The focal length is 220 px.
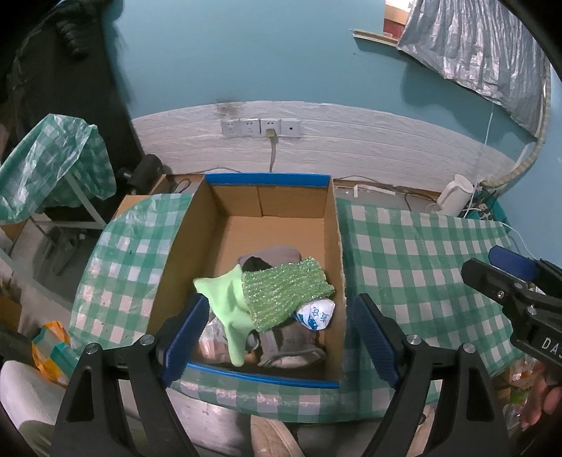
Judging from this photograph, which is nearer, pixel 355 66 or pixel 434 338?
pixel 434 338

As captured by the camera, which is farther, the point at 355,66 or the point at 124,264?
the point at 355,66

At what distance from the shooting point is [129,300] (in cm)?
34.8

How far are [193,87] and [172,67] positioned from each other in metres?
0.140

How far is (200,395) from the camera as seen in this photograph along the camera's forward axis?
24.9 cm

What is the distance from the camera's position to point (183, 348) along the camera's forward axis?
0.251ft

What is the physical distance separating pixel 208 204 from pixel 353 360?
370mm

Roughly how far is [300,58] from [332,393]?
925 millimetres

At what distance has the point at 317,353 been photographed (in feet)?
0.813

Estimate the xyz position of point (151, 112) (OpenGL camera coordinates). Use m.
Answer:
(-0.610, 0.596, -0.756)

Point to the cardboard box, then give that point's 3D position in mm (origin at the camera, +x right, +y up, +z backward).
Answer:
(270, 228), at (-18, 20, -429)

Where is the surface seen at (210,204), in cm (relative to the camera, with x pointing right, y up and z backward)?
(-13.5, 6.6, -40.1)

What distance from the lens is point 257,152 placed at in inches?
37.23

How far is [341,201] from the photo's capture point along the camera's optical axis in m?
0.450

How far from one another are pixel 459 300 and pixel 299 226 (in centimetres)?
39.4

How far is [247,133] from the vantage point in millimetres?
859

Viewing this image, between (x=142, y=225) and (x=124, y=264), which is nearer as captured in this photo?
(x=124, y=264)

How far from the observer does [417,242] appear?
40.4cm
